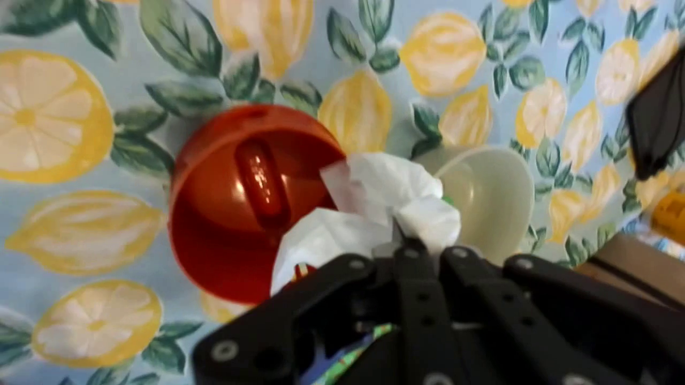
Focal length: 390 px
Query: hey which is further back, pixel (463, 276) or pixel (528, 216)
Result: pixel (528, 216)
Query: ok so pixel (585, 241) and pixel (471, 108), which one is further away from the camera in this shot
Result: pixel (585, 241)
Query: What is the depth value of pixel (84, 63)?
Result: 227 millimetres
